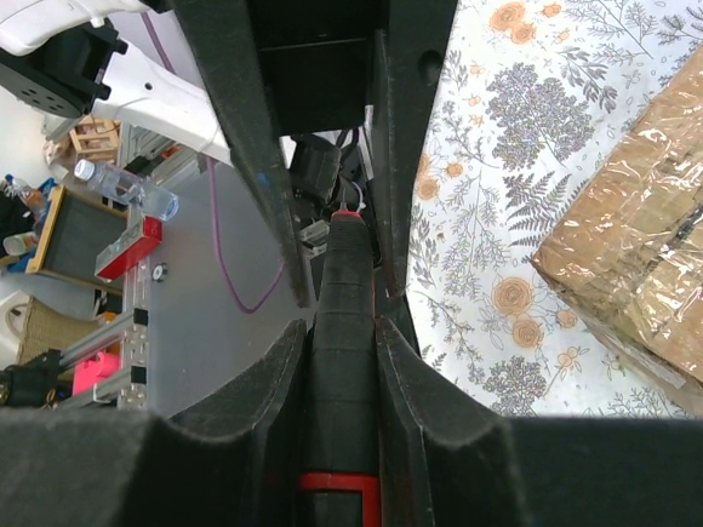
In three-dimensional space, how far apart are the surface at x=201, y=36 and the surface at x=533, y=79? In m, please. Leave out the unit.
0.514
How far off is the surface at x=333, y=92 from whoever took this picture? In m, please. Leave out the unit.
0.183
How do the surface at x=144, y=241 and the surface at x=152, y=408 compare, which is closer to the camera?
surface at x=152, y=408
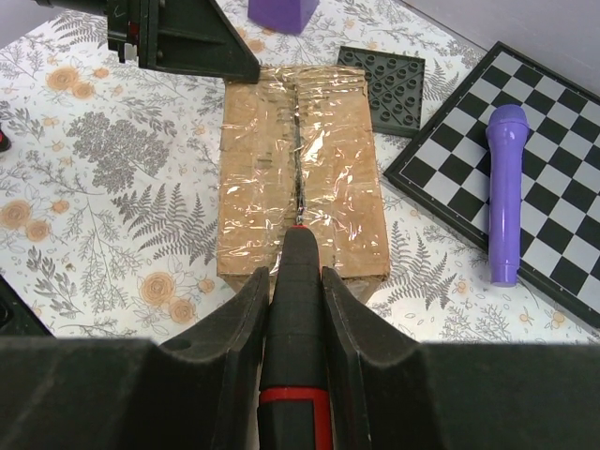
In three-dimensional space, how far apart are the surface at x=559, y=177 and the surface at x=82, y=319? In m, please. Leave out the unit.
0.614
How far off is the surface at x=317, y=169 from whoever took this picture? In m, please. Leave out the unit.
0.248
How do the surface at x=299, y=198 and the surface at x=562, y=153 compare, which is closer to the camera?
surface at x=299, y=198
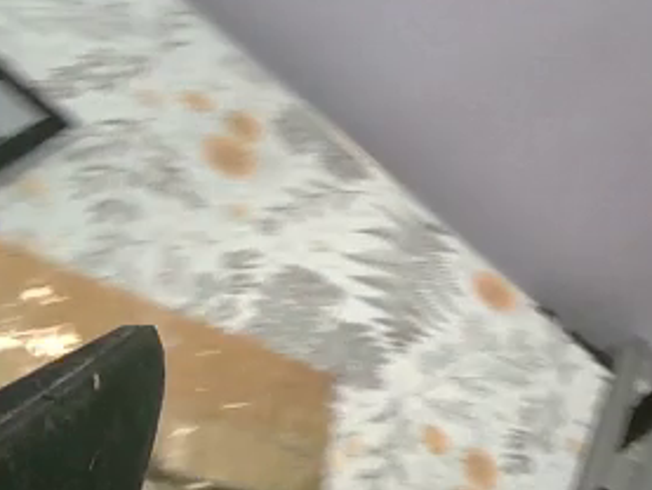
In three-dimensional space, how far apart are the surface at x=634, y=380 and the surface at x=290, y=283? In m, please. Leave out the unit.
0.331
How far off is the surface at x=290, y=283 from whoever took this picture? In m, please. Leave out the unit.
0.637
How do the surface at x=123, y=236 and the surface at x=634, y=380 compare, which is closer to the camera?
surface at x=123, y=236
